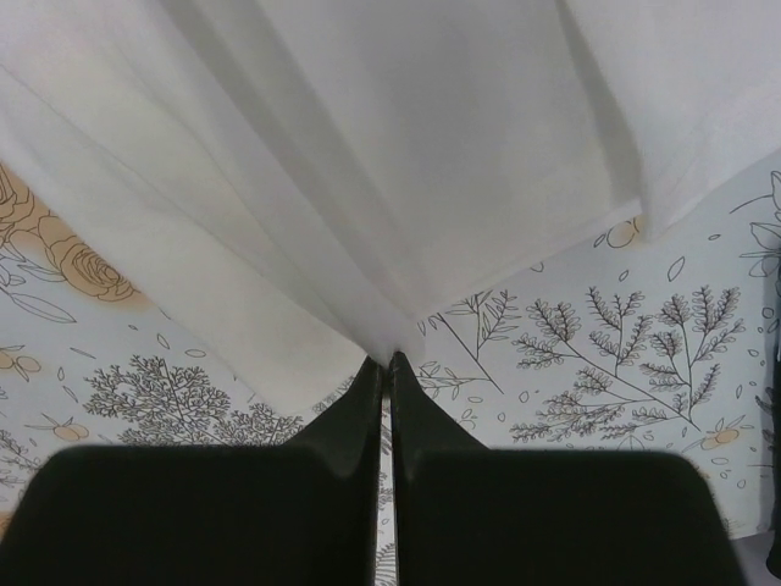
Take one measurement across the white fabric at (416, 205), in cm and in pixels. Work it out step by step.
Real size ~ 19.0 cm
Edge pixels: (50, 205), (694, 205)
Apparent size = 694 - 50 = 644 px
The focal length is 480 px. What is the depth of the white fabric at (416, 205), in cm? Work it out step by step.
Distance from the camera = focal length * real size / apparent size = 480 * 19.0 / 644 = 14.2 cm
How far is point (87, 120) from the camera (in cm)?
12.6
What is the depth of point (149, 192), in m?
0.14
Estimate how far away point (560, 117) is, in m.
0.13
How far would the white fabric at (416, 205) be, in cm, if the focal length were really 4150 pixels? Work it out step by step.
Distance from the camera = focal length * real size / apparent size = 4150 * 19.0 / 644 = 122.4 cm
